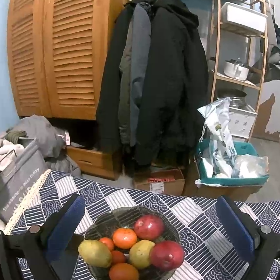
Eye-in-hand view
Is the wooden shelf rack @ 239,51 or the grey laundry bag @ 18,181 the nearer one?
the grey laundry bag
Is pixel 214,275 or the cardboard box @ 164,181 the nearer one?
pixel 214,275
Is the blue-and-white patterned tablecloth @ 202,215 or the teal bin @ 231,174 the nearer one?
the blue-and-white patterned tablecloth
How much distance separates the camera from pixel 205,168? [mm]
609 mm
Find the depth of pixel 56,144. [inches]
30.3 in
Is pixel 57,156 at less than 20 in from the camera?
no
